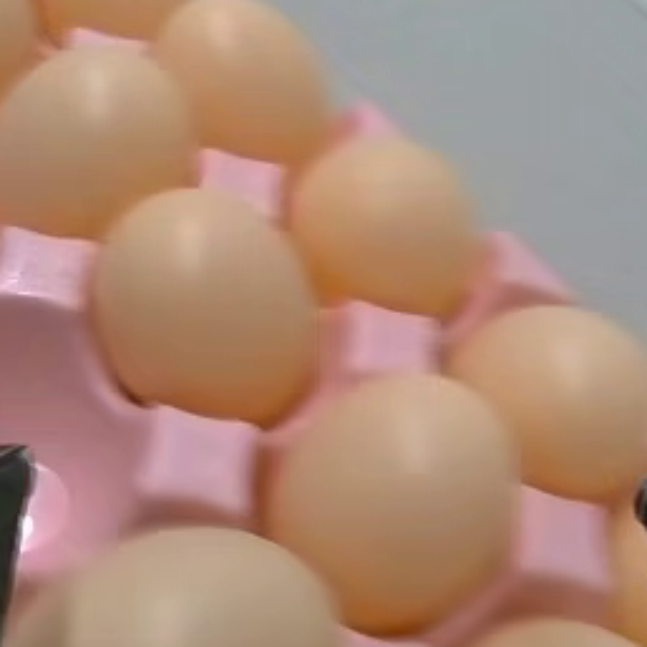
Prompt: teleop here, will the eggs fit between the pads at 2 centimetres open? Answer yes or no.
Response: No

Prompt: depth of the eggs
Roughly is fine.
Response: 17 centimetres

